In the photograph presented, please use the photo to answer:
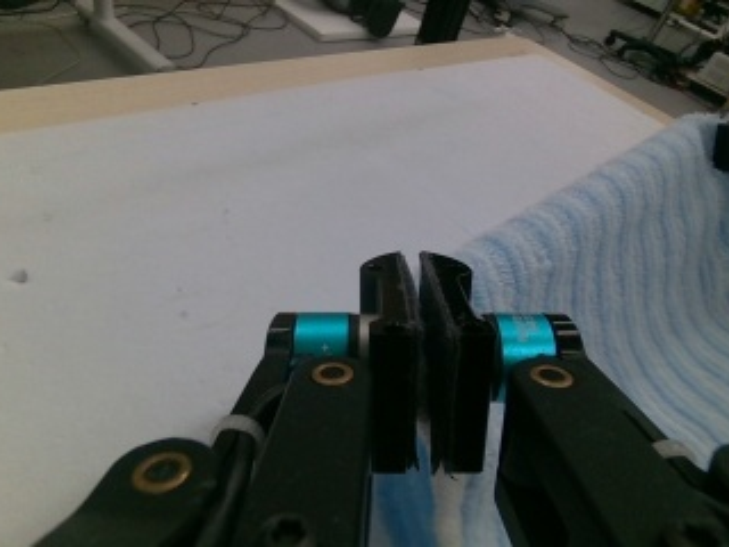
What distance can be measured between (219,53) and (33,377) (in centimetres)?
185.7

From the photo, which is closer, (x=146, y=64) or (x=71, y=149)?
(x=71, y=149)

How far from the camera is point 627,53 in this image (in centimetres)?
306.7

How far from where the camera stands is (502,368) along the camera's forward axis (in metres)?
0.077

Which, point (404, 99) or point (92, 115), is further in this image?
point (404, 99)

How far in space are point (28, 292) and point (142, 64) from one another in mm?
1633

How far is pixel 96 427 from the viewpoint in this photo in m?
0.147

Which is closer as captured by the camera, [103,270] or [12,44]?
[103,270]

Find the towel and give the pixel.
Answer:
(652,286)

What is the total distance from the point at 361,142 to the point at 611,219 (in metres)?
0.159

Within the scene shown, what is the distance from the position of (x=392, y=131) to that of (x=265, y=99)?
83 mm

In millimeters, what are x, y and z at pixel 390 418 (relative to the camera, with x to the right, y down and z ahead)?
(4, 23, 79)

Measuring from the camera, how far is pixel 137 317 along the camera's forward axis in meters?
0.177

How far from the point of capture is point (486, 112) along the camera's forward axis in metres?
0.379

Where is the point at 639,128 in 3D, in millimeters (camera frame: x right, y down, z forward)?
(246, -130, 441)

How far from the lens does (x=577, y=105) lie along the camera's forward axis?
44.2cm

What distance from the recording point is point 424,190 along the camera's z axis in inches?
11.10

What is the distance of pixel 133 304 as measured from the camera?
0.180 m
